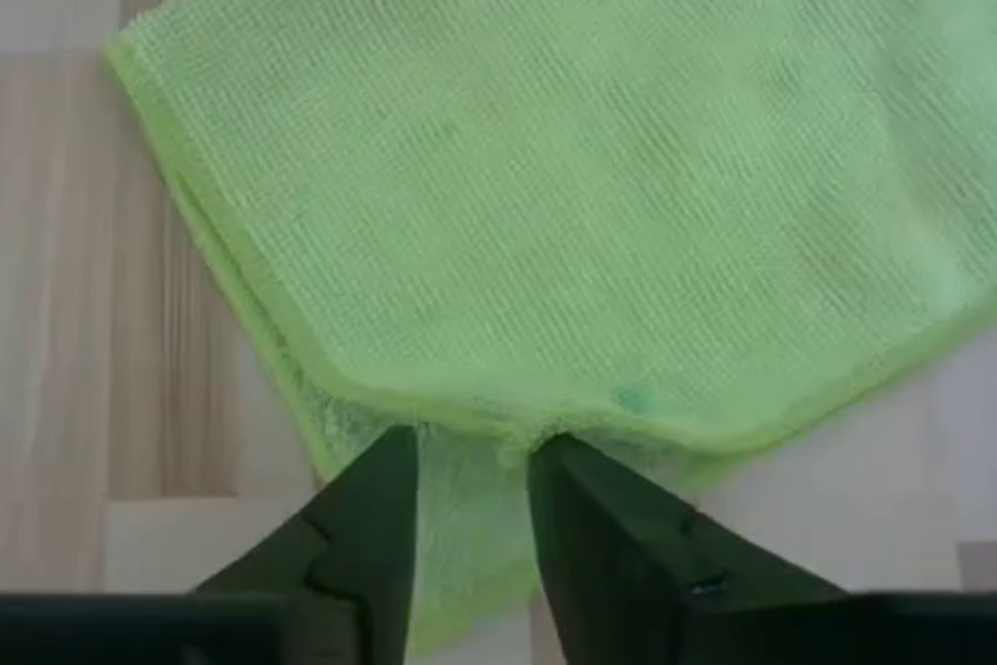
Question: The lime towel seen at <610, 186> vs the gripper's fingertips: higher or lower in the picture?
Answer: Higher.

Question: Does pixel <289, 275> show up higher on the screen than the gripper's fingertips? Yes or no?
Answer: Yes.

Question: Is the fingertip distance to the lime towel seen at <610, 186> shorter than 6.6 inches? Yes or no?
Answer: Yes.

